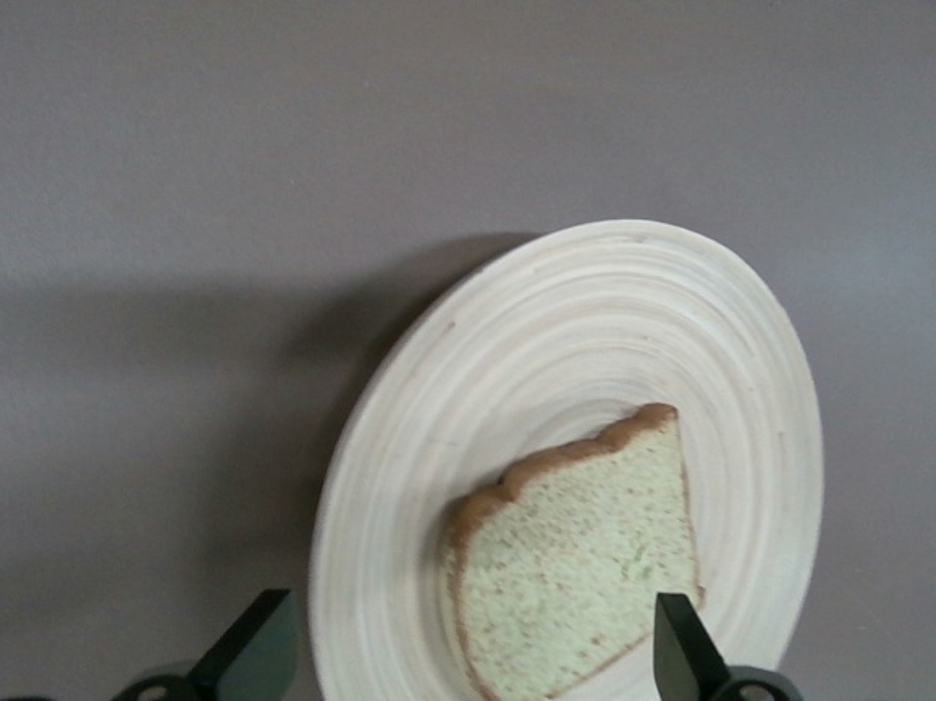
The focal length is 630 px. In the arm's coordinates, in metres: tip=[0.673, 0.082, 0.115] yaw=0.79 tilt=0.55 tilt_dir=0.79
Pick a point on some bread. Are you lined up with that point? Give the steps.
Bread: pixel (584, 574)
Going straight down, the gripper lands at: (369, 544)
Gap right in the image ≈ 0.104 m
Gap up in the image ≈ -0.035 m
Image right, in the arm's axes = (cos(yaw), sin(yaw)) = (cos(0.79), sin(0.79)) = (0.704, 0.710)
Image up, in the arm's axes = (-sin(yaw), cos(yaw)) = (-0.710, 0.704)
Move = gap right × image right + gap up × image up = 0.104 × (0.704, 0.710) + (-0.035) × (-0.710, 0.704) = (0.098, 0.049) m
Goal = tip + move = (0.673, 0.082) + (0.098, 0.049) = (0.771, 0.131) m
Distance to move = √(0.098² + 0.049²) = 0.110 m
Lined up (within 0.02 m)? 0.110 ≥ 0.02, so no
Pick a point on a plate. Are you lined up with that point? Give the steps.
Plate: pixel (476, 372)
Going straight down, the gripper lands at: (369, 544)
Gap right in the image ≈ 0.049 m
Gap up in the image ≈ 0.063 m
Image right, in the arm's axes = (cos(yaw), sin(yaw)) = (cos(0.79), sin(0.79)) = (0.704, 0.710)
Image up, in the arm's axes = (-sin(yaw), cos(yaw)) = (-0.710, 0.704)
Move = gap right × image right + gap up × image up = 0.049 × (0.704, 0.710) + 0.063 × (-0.710, 0.704) = (-0.010, 0.079) m
Goal = tip + move = (0.673, 0.082) + (-0.010, 0.079) = (0.663, 0.161) m
Distance to move = √((-0.010)² + 0.079²) = 0.080 m
Lined up (within 0.02 m)? 0.080 ≥ 0.02, so no
